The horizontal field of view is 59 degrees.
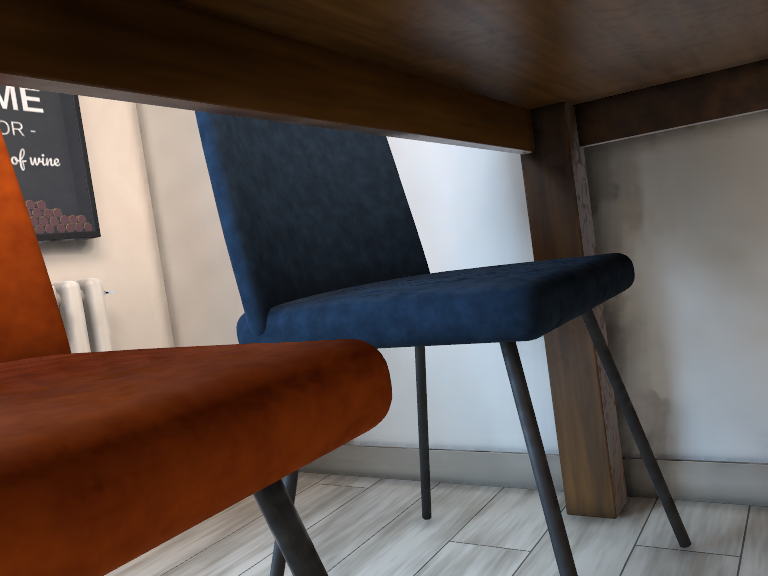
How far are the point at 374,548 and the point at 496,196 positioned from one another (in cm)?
71.0

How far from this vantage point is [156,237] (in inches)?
74.73

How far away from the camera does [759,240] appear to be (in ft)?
3.668

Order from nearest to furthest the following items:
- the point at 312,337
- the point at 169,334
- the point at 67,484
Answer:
1. the point at 67,484
2. the point at 312,337
3. the point at 169,334

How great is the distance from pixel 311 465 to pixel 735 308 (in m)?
1.032

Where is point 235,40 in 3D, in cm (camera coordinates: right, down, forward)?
(-12.5, -20.8, 56.6)

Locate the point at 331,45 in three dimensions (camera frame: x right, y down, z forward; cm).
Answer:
(-5.2, -24.2, 67.2)

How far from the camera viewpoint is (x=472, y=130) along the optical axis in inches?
37.82

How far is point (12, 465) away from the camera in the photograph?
23.0 cm

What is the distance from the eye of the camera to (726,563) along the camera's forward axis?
38.95 inches

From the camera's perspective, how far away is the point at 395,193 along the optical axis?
1.202m

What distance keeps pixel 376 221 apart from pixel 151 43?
2.264 feet

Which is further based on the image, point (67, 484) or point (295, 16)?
point (295, 16)

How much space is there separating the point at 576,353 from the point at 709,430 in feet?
0.902

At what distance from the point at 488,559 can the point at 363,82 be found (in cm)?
79.1

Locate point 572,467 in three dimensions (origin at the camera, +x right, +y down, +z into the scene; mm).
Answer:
(340, 324, 1216)

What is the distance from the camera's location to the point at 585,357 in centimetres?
117.9

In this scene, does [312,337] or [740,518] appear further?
[740,518]

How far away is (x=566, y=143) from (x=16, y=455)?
41.82 inches

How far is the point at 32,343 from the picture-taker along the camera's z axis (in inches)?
23.64

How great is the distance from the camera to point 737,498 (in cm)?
117.5

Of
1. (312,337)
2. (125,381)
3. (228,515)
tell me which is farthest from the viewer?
(228,515)

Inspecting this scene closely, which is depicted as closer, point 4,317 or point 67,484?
point 67,484
